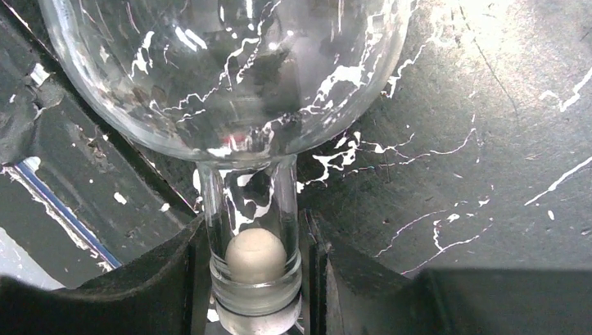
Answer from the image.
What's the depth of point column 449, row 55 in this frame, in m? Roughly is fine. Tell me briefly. In camera coordinates, point column 449, row 55 has a depth of 0.13 meters.
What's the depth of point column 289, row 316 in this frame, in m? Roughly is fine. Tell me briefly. In camera coordinates, point column 289, row 316 has a depth of 0.13 meters.
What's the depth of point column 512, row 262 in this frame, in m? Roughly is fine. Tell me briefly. In camera coordinates, point column 512, row 262 has a depth of 0.16 meters.
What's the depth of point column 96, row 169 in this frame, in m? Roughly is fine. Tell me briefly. In camera coordinates, point column 96, row 169 has a depth of 0.19 meters.
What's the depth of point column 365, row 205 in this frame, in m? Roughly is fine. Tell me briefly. In camera coordinates, point column 365, row 205 has a depth of 0.16 meters.
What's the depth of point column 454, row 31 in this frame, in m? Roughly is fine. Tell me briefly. In camera coordinates, point column 454, row 31 has a depth of 0.13 meters.
